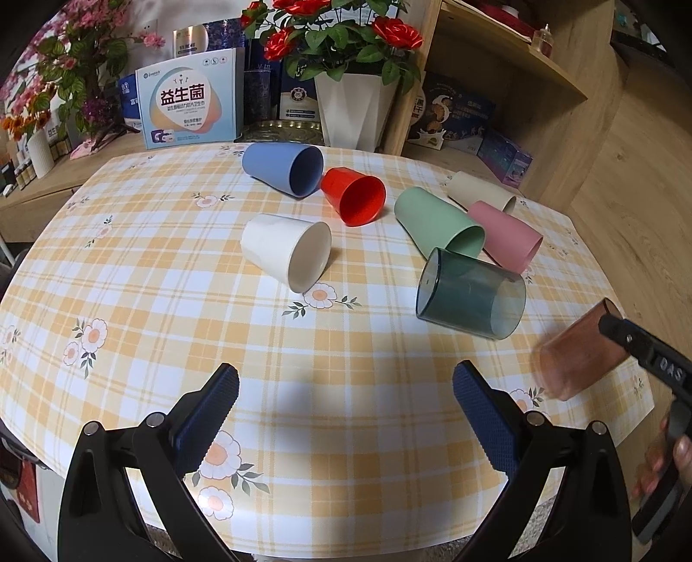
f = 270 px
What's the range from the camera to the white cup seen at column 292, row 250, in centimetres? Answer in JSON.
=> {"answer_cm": 19.9}
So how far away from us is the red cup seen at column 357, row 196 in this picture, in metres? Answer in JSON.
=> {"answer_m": 0.325}
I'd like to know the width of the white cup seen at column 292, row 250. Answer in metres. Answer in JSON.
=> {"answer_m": 0.054}
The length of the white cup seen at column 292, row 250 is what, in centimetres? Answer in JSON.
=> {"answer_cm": 8.2}
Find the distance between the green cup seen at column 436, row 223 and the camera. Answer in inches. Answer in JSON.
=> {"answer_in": 10.2}
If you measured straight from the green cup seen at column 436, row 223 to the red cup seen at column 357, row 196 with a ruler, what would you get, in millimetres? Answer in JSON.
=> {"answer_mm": 114}
